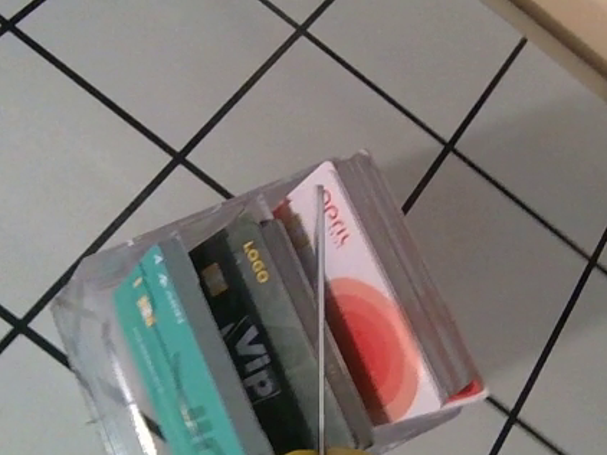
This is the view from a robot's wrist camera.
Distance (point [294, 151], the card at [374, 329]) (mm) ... 122
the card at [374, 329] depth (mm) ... 188
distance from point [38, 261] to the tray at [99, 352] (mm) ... 47
